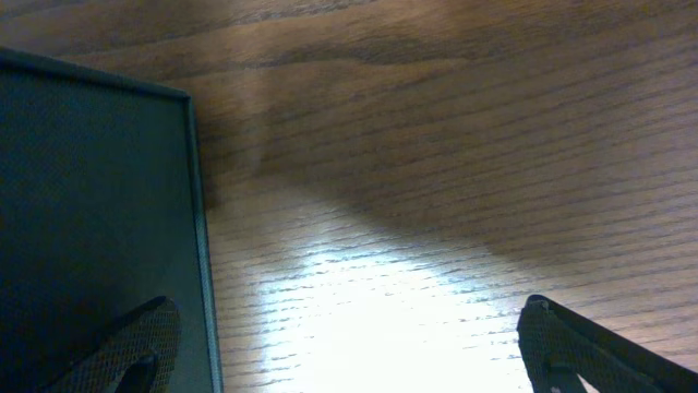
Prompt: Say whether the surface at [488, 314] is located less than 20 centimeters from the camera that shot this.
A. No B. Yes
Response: B

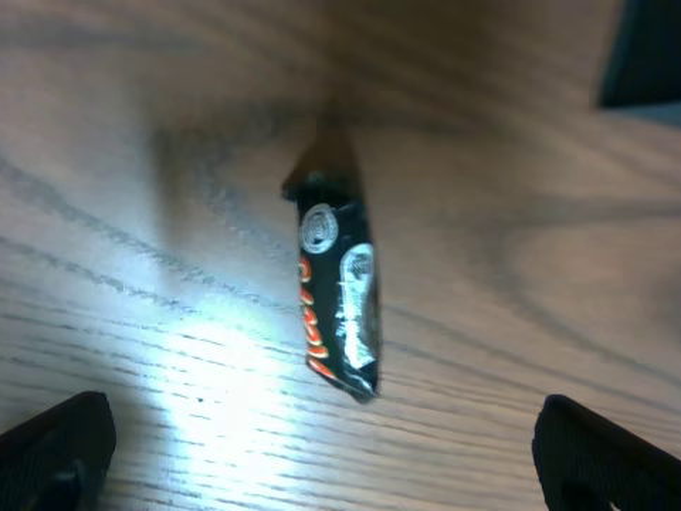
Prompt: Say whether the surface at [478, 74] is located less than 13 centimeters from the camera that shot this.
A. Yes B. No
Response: B

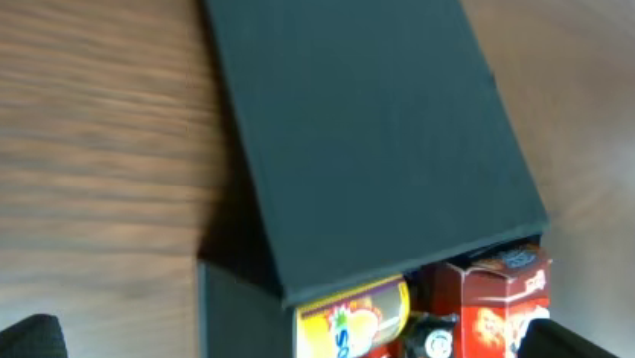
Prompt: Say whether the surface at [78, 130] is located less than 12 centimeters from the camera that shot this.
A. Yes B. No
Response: B

